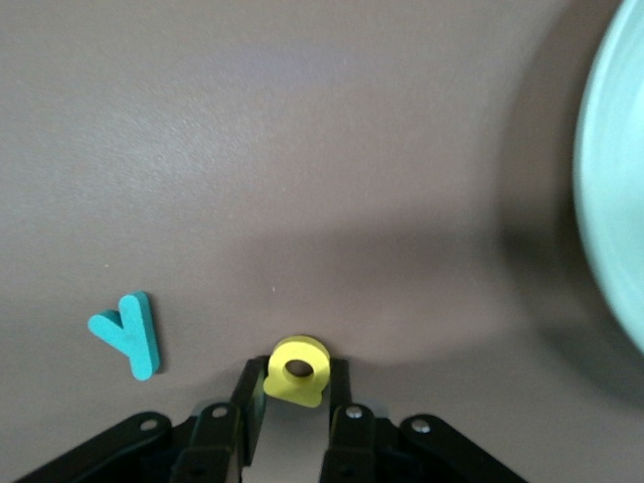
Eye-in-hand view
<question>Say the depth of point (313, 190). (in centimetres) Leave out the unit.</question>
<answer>15.3</answer>
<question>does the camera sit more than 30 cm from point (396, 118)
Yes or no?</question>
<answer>no</answer>
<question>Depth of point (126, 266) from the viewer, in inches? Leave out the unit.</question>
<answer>6.2</answer>
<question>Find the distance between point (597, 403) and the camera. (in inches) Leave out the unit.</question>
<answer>6.2</answer>
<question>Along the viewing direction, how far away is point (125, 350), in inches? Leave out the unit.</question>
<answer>6.1</answer>
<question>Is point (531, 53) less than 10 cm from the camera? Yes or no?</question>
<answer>no</answer>
